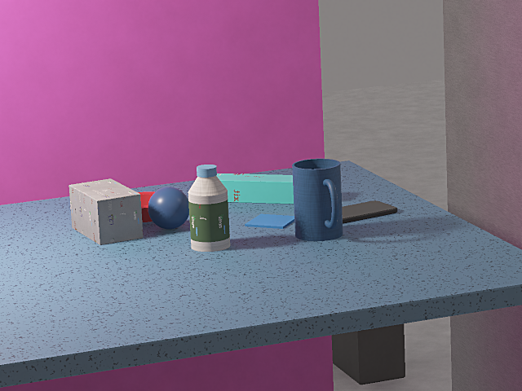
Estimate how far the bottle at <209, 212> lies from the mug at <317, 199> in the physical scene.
~0.17m

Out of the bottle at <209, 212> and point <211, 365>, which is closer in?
Should be the bottle at <209, 212>.

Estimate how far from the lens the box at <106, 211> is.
Somewhere near 2.99m.

